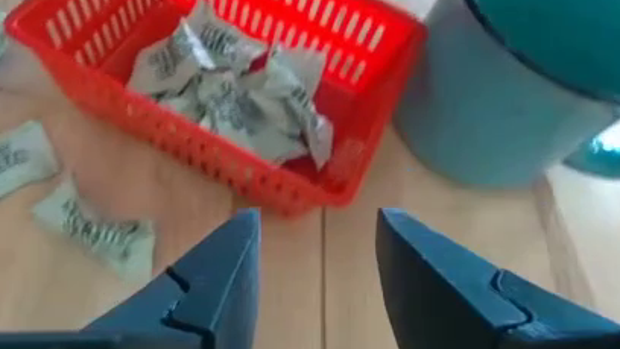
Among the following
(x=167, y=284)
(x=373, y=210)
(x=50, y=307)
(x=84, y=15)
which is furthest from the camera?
(x=373, y=210)

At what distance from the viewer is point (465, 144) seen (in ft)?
0.785

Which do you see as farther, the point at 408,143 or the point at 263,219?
the point at 408,143

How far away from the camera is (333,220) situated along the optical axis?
0.243 metres

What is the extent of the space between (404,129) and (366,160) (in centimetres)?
8.1

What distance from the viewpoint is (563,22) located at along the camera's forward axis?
0.259m

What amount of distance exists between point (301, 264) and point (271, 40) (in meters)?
0.125

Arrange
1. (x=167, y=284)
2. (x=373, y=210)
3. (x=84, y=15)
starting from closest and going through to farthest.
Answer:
(x=167, y=284)
(x=84, y=15)
(x=373, y=210)

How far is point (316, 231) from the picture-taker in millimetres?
238

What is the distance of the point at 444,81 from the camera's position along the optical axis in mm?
225

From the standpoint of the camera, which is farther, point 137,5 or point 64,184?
point 137,5

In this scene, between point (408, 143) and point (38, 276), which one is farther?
point (408, 143)

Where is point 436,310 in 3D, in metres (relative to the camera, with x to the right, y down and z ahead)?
(0.020, 0.021, 0.080)

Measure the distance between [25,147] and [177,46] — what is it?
0.083m

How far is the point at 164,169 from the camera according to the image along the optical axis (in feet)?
0.764

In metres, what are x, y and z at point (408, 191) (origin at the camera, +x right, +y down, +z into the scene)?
(0.050, 0.009, 0.260)

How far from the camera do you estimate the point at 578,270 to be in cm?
26.4

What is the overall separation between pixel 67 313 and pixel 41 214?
0.140ft

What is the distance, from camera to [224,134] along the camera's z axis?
8.51 inches

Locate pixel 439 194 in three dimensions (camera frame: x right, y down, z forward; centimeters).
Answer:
(6.8, 1.1, 26.5)

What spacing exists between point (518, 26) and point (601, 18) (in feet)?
0.122

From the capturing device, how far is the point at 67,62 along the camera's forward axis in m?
0.182

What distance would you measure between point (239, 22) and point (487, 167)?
15.1cm
